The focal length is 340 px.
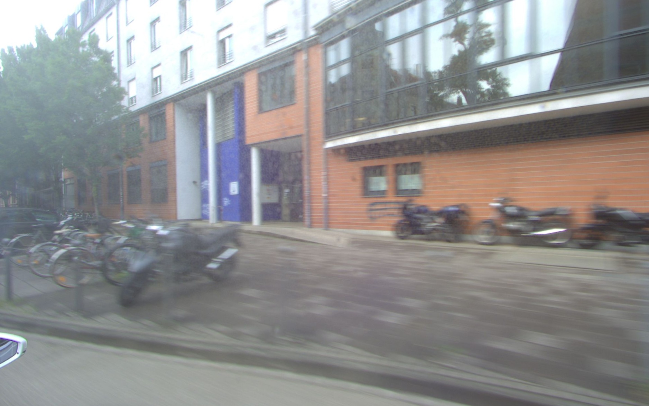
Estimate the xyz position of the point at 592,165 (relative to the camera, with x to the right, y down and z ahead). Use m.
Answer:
(6.32, -0.84, 7.96)

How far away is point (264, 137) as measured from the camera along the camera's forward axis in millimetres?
15220

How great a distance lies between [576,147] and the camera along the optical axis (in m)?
8.13

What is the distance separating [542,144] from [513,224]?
7.05ft

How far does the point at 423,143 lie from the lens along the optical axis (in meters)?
10.6

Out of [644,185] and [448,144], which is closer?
[644,185]

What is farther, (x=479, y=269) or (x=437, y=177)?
(x=437, y=177)

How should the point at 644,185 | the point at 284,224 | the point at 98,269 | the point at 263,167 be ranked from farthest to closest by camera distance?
the point at 263,167 > the point at 284,224 > the point at 644,185 > the point at 98,269

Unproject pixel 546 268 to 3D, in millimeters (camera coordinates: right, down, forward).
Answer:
(4144, 1177, 6287)

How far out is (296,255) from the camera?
8444mm

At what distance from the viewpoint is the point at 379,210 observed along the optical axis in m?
11.6

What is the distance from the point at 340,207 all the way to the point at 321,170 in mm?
1622

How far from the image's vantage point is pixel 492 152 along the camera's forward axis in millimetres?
9298

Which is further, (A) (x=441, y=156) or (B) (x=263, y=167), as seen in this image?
(B) (x=263, y=167)

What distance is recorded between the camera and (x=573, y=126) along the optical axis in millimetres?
8189

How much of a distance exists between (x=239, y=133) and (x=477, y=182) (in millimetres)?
11723

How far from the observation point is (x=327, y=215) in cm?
1298

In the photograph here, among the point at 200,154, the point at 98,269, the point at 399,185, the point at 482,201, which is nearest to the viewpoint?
the point at 98,269

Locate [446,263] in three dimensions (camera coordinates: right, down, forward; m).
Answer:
(2.49, 1.19, 6.90)

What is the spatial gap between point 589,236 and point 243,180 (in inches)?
550

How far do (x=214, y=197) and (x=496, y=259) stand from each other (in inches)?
580

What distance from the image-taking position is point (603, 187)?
25.6ft

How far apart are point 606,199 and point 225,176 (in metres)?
15.7
